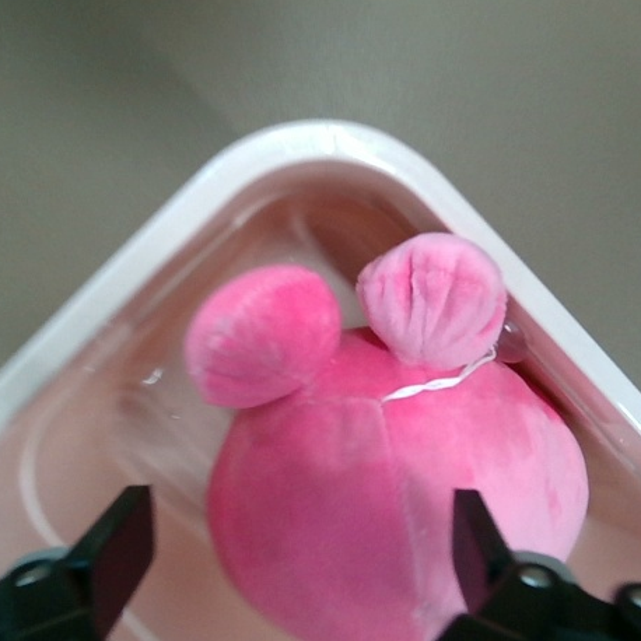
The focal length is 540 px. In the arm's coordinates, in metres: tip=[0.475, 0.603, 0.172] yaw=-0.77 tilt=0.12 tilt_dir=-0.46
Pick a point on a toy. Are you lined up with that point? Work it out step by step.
Toy: at (358, 428)
Where the gripper would land: (304, 471)
Error right in the picture ≈ 0.019 m
Error up in the picture ≈ 0.015 m
Picture right, in the arm's axes = (cos(yaw), sin(yaw)) = (cos(-0.77), sin(-0.77)) = (0.718, -0.696)
Picture up, in the arm's axes = (-sin(yaw), cos(yaw)) = (0.696, 0.718)
Move = error right × picture right + error up × picture up = 0.019 × (0.718, -0.696) + 0.015 × (0.696, 0.718) = (0.024, -0.002) m
New position = tip + move = (0.475, 0.603) + (0.024, -0.002) = (0.499, 0.601) m
Distance to move = √(0.024² + (-0.002)²) = 0.024 m
Lined up (within 0.02 m)? 0.024 ≥ 0.02, so no
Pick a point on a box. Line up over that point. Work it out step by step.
Box: at (94, 412)
Where the gripper would land: (304, 471)
Error right in the picture ≈ -0.113 m
Error up in the picture ≈ -0.008 m, after correcting for the viewing angle (in raw pixels, the point is above the landing spot)
Picture right, in the arm's axes = (cos(yaw), sin(yaw)) = (cos(-0.77), sin(-0.77)) = (0.718, -0.696)
Picture up, in the arm's axes = (-sin(yaw), cos(yaw)) = (0.696, 0.718)
Move = error right × picture right + error up × picture up = -0.113 × (0.718, -0.696) + (-0.008) × (0.696, 0.718) = (-0.087, 0.073) m
New position = tip + move = (0.475, 0.603) + (-0.087, 0.073) = (0.388, 0.676) m
Distance to move = √((-0.087)² + 0.073²) = 0.114 m
Lined up to begin with (within 0.02 m)? 0.114 ≥ 0.02, so no
